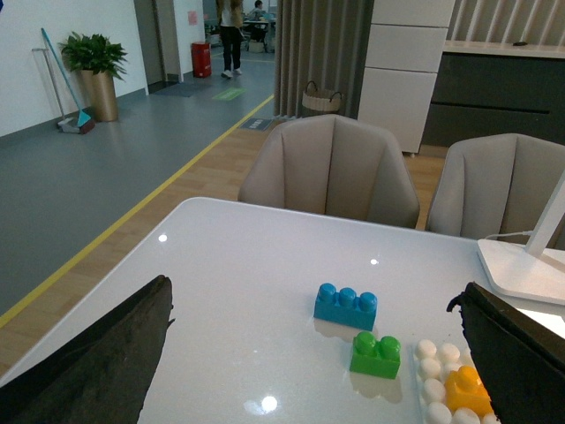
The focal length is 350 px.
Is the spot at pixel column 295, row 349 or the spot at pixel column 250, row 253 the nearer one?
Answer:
Should be the spot at pixel column 295, row 349.
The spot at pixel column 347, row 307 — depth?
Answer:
Its depth is about 21.3 inches.
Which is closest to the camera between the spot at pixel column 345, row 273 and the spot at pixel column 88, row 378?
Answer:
The spot at pixel column 88, row 378, I think.
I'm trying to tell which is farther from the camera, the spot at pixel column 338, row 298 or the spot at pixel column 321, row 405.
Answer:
The spot at pixel column 338, row 298 is farther.
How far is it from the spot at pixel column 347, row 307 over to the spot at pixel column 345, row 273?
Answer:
Roughly 5.9 inches.
